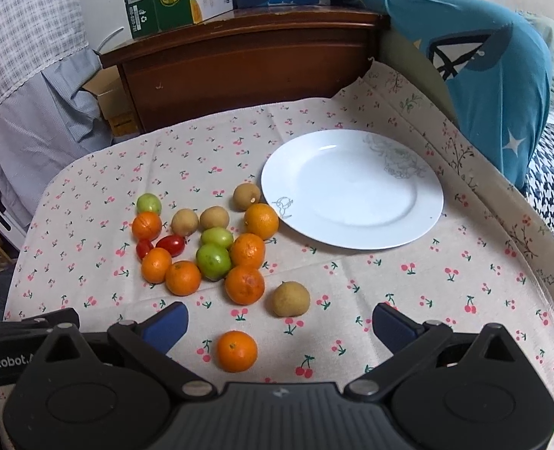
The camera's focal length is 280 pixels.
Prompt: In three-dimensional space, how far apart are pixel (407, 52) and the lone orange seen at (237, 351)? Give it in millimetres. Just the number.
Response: 428

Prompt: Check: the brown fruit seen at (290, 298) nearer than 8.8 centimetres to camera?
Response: No.

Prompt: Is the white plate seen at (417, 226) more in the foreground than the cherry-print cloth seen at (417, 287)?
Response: No.

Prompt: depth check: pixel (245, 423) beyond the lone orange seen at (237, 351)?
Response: No.

